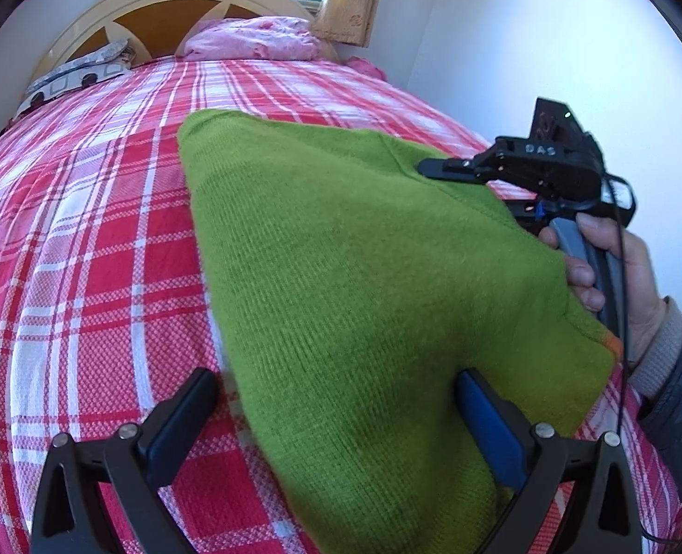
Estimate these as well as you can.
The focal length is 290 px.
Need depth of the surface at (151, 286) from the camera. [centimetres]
11.9 cm.

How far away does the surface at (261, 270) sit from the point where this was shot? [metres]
0.092 m.

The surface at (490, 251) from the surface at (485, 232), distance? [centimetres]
1.6 cm.

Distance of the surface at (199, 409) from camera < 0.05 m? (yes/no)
No.

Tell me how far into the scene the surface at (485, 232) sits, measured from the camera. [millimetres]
155 mm.

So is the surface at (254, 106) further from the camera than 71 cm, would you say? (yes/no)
No.

